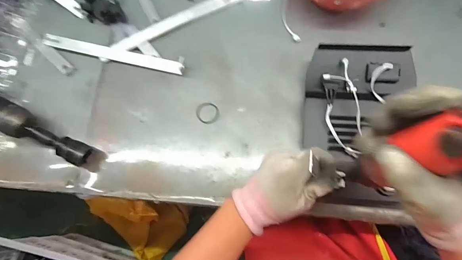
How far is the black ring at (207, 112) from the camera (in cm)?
41.3
